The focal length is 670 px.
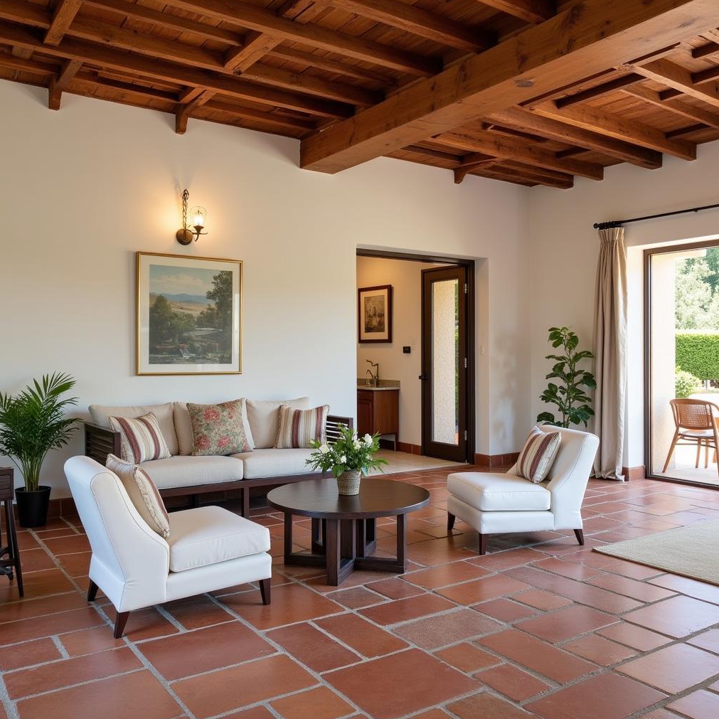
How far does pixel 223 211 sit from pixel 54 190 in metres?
1.37

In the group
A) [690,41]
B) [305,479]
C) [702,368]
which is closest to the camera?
[690,41]

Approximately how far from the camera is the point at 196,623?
3.19 meters

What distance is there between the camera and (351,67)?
16.0ft

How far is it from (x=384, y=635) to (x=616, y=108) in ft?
15.6

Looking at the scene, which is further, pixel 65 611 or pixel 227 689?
pixel 65 611

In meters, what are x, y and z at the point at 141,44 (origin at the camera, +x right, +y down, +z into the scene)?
(-1.41, -2.03, 4.35)

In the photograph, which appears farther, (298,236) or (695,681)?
(298,236)

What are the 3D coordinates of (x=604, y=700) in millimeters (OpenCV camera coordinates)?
(896, 1247, 2472)

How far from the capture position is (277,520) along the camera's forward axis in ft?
17.1

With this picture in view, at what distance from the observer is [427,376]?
8.41m

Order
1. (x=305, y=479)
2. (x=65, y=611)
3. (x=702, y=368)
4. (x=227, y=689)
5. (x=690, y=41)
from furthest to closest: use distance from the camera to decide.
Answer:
(x=702, y=368) → (x=305, y=479) → (x=690, y=41) → (x=65, y=611) → (x=227, y=689)

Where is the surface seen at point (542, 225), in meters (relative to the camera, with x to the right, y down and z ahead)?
(2.16, -1.57, 7.93)

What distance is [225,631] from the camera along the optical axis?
3.08 m

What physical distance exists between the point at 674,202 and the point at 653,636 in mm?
4825

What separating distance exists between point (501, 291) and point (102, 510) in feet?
18.9

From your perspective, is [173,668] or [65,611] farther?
[65,611]

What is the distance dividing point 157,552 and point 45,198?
3334mm

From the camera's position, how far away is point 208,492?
17.1ft

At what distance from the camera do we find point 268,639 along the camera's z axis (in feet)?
9.85

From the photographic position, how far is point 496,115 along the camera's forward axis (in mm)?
5426

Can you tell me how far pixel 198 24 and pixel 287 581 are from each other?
3417 millimetres

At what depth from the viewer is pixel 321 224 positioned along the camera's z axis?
644cm
